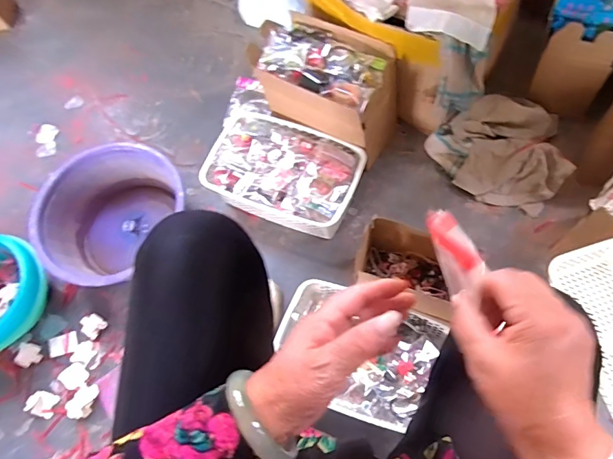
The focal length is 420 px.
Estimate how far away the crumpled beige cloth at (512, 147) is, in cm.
87.9
